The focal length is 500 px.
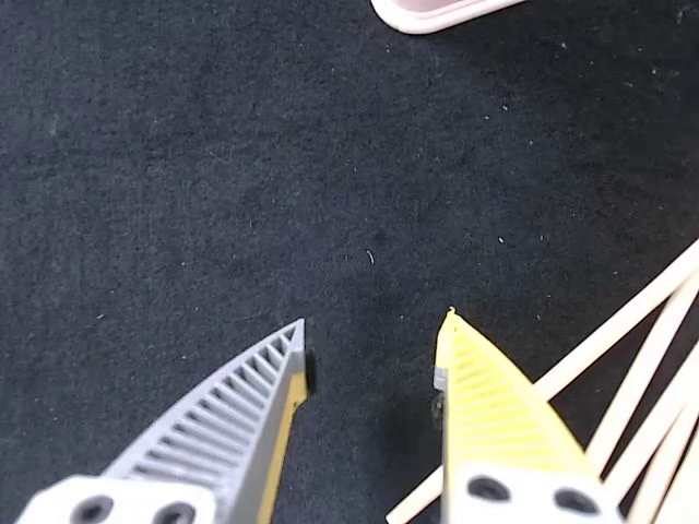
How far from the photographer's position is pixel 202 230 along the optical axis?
175mm

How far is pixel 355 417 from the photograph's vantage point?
154 mm

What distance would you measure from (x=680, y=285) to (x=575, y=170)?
0.048 m

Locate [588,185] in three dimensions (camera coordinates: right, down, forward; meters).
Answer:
(0.084, -0.024, 0.167)

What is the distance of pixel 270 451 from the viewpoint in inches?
3.75

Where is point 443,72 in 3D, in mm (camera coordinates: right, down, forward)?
(39, -68, 184)

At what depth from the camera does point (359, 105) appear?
18.3 centimetres

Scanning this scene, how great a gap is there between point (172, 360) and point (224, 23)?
0.133 m

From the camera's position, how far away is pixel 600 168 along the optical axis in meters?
0.168

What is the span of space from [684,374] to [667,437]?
0.019 m

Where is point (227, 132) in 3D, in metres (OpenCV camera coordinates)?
(-0.041, -0.046, 0.185)

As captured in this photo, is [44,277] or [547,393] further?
[44,277]

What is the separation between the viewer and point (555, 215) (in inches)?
6.50

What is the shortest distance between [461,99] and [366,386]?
10.7 centimetres

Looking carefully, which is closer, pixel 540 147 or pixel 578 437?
pixel 578 437

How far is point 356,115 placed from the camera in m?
0.183

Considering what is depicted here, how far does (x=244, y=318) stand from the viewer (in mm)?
165

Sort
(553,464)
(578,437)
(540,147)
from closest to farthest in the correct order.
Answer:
(553,464) < (578,437) < (540,147)

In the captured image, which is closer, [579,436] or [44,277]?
[579,436]

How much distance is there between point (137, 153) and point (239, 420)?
0.130 m

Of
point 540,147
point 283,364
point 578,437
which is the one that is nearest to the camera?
point 283,364

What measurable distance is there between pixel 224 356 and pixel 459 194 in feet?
0.314

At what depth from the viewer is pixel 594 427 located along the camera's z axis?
0.481 feet
